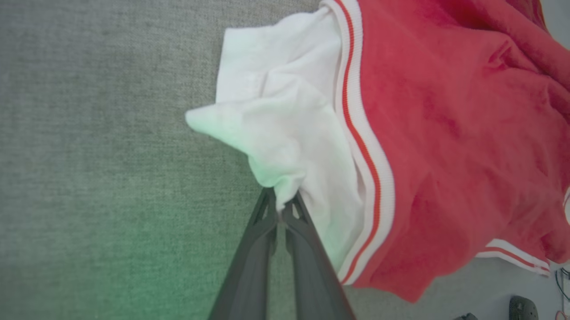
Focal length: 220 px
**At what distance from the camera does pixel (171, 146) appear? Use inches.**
The scene depth at pixel (171, 146) is 3.8 inches.

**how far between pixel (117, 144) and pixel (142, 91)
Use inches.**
The distance of pixel (117, 144) from pixel (142, 91) is about 1.0 inches.

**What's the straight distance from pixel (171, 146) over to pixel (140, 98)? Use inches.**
The estimated distance from pixel (140, 98) to pixel (171, 146) is 1.0 inches.

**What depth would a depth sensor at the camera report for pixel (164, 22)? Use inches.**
Along the camera's viewing axis, pixel (164, 22) is 4.0 inches out.

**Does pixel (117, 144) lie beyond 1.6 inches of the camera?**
yes

